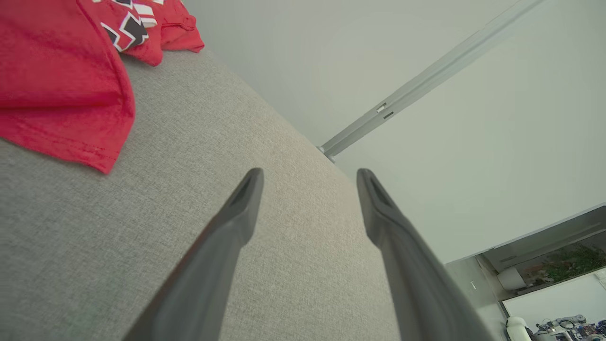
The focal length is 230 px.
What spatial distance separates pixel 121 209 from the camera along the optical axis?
159mm

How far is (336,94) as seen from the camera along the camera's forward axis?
2.365ft

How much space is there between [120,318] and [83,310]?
21mm

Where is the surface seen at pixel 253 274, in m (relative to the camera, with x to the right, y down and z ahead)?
(-0.044, 0.101, 0.206)

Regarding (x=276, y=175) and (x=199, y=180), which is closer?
(x=199, y=180)

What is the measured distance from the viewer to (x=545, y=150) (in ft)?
2.677

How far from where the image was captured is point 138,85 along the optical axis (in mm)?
223

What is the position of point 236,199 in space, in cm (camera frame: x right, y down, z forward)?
(-2.4, 1.3, 8.4)

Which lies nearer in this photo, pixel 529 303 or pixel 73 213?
pixel 73 213

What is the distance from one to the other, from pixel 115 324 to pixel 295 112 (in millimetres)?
697

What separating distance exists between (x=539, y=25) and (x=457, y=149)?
1.361 ft

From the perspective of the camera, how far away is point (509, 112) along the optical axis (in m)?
0.733

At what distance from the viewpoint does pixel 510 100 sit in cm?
71.0

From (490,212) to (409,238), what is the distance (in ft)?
4.180

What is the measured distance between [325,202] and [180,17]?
1.065 feet

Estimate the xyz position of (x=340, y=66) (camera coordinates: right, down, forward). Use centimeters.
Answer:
(10.9, -28.1, 67.0)

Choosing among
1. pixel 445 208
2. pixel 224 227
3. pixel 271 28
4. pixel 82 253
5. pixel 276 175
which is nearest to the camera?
pixel 224 227

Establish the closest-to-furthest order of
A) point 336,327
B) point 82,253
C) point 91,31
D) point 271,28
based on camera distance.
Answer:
point 82,253
point 91,31
point 336,327
point 271,28

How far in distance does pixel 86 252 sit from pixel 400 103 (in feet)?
2.574

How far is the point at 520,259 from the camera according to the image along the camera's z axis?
10.267 ft

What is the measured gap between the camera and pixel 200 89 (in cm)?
29.3

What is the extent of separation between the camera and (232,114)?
31.1cm

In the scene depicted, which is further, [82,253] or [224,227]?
[82,253]
